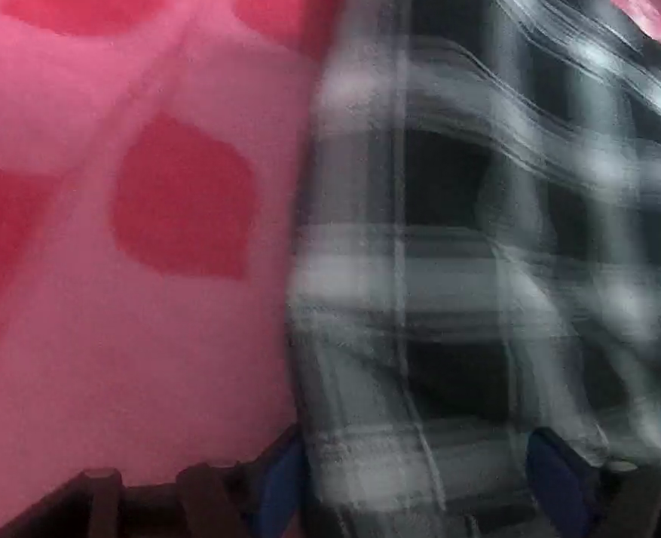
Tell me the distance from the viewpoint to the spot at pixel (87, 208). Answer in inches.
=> Looks like 5.6 in.
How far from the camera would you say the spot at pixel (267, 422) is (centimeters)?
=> 15.7 cm or so.
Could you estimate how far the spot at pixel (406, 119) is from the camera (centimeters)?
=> 13.9 cm or so.
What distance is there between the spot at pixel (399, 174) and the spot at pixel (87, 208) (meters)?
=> Somewhere around 0.084 m.
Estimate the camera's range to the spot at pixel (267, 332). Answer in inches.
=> I'd say 6.5 in.
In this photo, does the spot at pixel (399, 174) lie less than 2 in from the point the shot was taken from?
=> nope
